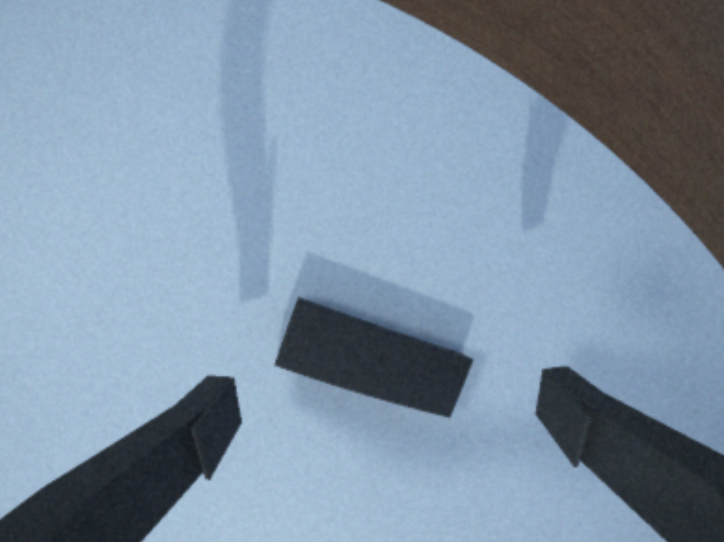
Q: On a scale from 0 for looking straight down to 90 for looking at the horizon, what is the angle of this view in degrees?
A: 8
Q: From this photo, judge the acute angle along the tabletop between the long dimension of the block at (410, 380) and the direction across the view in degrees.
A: 21
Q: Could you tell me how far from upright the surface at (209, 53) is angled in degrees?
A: 90
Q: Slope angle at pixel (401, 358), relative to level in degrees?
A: 0
